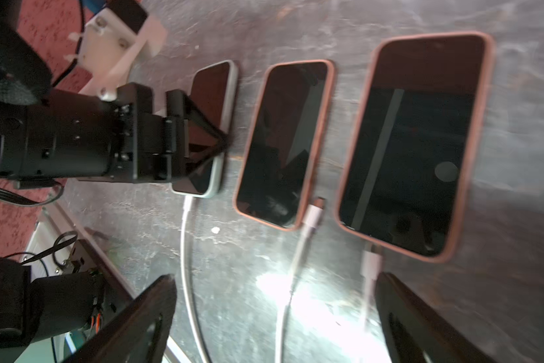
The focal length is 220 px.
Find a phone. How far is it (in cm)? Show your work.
Position in the image: (290, 114)
Edge pixels: (265, 224), (302, 61)
Span in the image = √((302 − 265)² + (224 − 61)²) = 167 px
Real span ≈ 15.3 cm
Depth = focal length × real span / span in the image = 220 × 15.3 / 167 = 20.2 cm
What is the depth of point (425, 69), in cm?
16.6
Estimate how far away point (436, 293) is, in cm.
14.0
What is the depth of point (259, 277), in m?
0.199
